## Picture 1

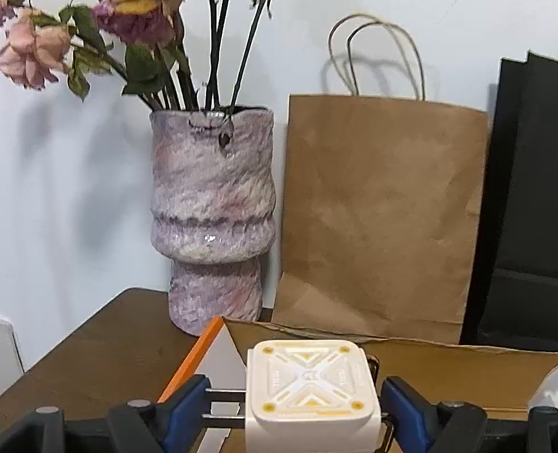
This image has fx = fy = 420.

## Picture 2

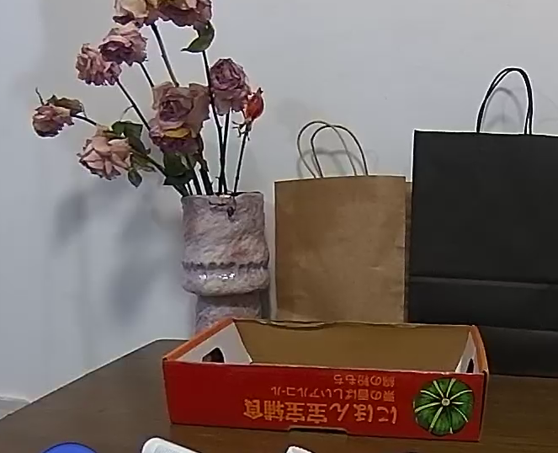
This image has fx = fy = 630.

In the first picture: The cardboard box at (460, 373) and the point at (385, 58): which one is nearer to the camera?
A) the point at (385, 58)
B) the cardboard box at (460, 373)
B)
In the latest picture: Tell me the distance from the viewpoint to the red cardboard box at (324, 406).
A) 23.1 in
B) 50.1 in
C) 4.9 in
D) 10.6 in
A)
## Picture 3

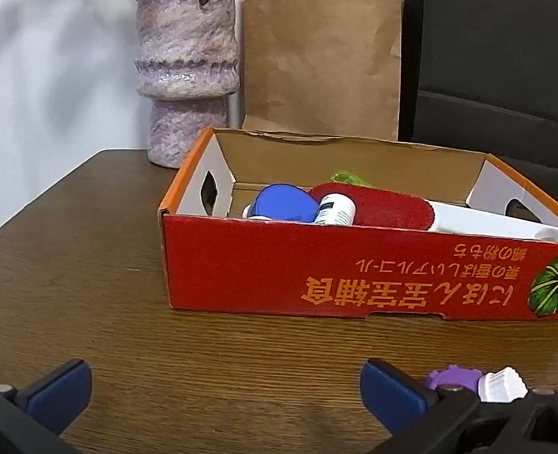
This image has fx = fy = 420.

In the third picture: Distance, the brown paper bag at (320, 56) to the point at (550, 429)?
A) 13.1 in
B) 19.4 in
B)
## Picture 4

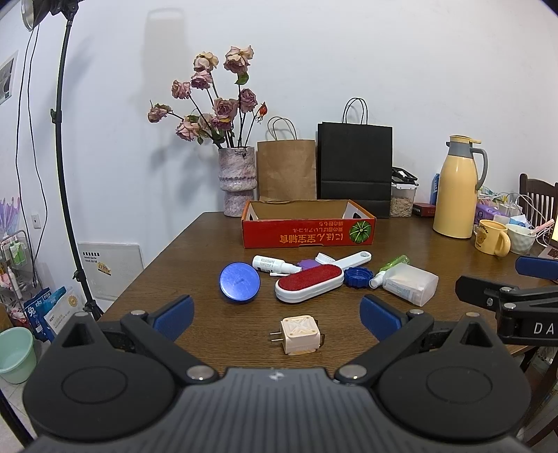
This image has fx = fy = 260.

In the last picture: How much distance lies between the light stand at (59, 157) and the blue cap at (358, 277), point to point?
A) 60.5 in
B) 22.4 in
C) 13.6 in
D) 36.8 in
D)
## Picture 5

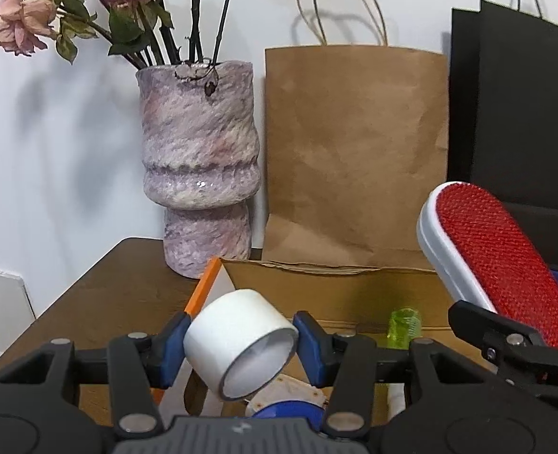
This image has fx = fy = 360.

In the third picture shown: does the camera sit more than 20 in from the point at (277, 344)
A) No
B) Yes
A)
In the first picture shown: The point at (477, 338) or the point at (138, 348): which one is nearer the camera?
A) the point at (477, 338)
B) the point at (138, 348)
A)
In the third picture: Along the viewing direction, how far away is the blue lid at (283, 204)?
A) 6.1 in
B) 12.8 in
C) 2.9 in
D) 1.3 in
B)
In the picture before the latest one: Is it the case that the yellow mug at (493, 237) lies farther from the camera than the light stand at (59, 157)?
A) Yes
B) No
B)
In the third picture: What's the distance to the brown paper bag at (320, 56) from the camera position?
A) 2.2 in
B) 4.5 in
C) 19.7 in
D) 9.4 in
C)
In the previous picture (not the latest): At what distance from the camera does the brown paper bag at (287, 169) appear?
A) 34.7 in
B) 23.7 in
A)
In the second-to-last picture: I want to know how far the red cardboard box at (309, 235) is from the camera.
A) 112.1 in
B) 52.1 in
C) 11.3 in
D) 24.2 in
D)
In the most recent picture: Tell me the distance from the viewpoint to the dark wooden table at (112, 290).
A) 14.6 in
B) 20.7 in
A)
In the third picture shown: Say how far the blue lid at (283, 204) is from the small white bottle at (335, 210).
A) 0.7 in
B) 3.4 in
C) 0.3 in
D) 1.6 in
D)
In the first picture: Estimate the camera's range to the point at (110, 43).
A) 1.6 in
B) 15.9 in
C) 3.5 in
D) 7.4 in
B)
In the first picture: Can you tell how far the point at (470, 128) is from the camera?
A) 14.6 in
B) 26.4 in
A)
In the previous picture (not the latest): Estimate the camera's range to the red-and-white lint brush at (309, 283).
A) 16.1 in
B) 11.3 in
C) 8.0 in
A)
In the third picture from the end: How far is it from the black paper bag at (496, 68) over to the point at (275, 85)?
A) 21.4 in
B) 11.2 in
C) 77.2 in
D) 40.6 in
B)
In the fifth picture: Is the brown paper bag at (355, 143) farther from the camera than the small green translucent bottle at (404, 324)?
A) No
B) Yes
B)
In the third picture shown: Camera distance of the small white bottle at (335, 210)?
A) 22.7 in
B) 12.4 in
B)
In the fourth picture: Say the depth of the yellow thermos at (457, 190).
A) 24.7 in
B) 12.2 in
A)
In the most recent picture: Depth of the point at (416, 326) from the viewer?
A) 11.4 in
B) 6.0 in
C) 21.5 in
A)
